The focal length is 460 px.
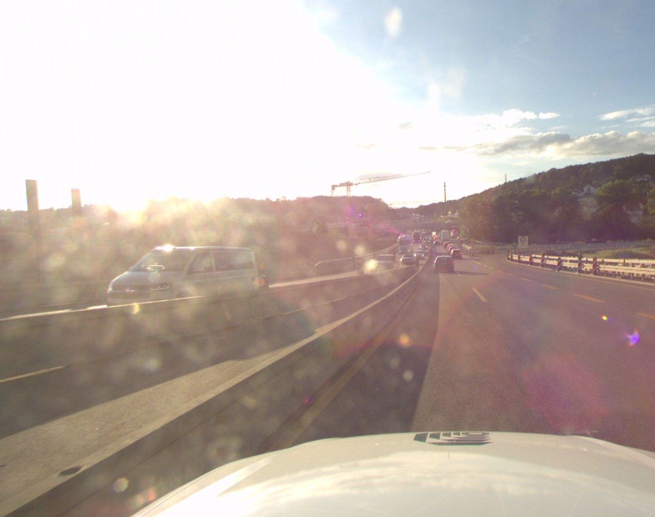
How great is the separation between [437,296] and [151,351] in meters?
11.3

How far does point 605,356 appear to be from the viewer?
6.08m

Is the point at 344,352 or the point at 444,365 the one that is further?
the point at 344,352

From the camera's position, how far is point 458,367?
628cm

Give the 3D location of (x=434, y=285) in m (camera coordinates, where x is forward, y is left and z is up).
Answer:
(23.69, -5.73, -1.41)

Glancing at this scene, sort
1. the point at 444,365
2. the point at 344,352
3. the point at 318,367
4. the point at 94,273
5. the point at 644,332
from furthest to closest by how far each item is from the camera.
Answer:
the point at 94,273 → the point at 644,332 → the point at 344,352 → the point at 444,365 → the point at 318,367

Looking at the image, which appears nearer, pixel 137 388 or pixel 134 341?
pixel 137 388

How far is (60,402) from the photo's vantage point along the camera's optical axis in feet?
19.9

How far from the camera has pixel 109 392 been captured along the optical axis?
635 centimetres

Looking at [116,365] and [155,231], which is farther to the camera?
[155,231]

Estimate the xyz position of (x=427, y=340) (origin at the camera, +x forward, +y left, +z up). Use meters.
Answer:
(8.47, -1.91, -1.51)

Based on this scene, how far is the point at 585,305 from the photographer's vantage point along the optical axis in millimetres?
12164

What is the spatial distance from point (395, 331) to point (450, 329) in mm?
1173

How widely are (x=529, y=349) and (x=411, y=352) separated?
1949 millimetres

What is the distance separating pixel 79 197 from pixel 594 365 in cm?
3321

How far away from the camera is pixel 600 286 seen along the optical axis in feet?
62.3

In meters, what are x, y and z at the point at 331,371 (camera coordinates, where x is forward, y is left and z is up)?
(6.13, -0.11, -1.44)

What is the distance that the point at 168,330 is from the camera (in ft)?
32.1

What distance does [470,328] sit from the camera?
9560mm

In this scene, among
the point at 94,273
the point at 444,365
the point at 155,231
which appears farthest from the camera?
the point at 155,231

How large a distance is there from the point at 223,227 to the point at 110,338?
126 ft

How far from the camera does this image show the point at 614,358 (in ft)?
19.3

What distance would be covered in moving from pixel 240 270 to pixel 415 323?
23.8 feet
